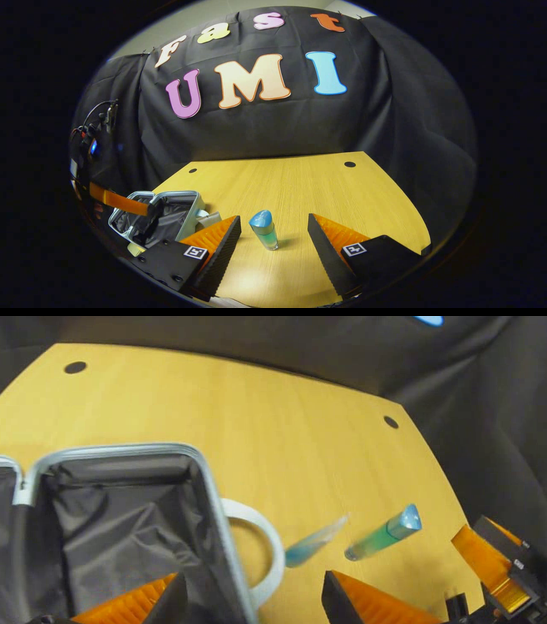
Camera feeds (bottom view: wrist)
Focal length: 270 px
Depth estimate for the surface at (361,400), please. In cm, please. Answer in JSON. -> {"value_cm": 74.9}
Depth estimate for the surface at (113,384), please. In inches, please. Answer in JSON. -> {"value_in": 17.9}
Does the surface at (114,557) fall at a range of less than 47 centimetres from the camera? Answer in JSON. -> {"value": true}
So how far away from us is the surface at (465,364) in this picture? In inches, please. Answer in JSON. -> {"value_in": 25.7}
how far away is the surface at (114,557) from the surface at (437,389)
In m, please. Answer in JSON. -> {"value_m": 0.999}
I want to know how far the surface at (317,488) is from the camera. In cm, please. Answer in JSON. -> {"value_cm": 46.3}
